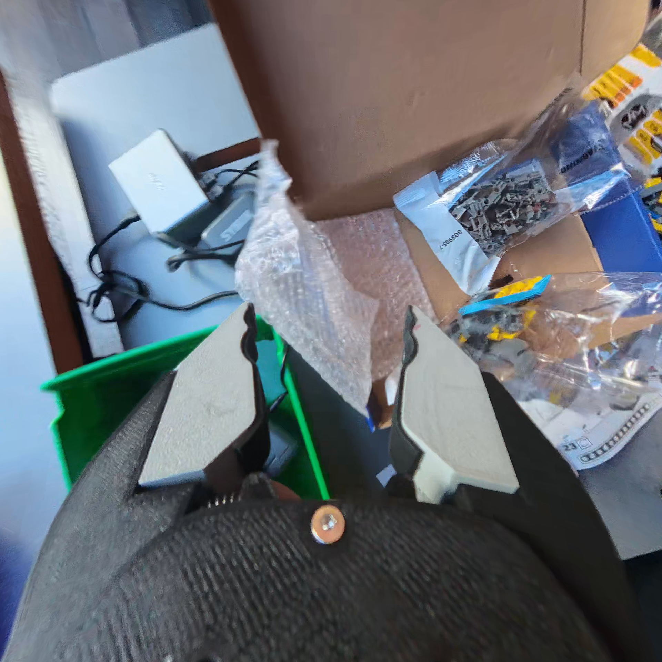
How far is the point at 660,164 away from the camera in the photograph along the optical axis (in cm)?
32.3

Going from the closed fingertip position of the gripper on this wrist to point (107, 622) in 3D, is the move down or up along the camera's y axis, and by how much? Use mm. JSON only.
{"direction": "down", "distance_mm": 56}

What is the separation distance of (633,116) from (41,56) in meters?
1.821

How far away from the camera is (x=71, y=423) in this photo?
249 mm

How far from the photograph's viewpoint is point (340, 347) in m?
0.196

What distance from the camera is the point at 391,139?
0.887 feet

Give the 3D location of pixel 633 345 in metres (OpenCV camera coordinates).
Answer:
(0.229, 0.011, 0.210)

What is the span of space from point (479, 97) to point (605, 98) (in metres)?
0.201

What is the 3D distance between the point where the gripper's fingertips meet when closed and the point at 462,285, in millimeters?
228

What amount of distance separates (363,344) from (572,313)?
14.3cm

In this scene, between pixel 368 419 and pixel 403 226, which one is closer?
pixel 368 419

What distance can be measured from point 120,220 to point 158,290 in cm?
8.7

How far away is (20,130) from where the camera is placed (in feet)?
1.027

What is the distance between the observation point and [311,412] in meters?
0.331

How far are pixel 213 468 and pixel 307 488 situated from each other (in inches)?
11.68

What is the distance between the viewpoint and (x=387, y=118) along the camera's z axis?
0.263 metres

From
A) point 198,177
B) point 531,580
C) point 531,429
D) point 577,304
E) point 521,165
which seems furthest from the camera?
point 198,177

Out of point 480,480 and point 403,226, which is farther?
point 403,226

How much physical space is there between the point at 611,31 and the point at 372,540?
16.21 inches

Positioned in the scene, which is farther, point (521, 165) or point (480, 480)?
point (521, 165)

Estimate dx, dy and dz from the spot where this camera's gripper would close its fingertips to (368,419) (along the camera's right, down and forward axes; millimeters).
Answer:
(36, 99, 110)

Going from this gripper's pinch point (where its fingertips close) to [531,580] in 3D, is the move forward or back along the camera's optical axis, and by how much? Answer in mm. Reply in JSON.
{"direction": "back", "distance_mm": 109}

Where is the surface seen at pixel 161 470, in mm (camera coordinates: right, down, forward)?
(-38, 31, 62)

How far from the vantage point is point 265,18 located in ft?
0.742

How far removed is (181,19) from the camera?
3.427 ft

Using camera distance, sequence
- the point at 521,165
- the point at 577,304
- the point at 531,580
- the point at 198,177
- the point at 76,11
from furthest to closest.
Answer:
the point at 76,11 → the point at 198,177 → the point at 521,165 → the point at 577,304 → the point at 531,580

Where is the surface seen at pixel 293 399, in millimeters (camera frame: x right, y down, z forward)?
(-31, 56, 230)
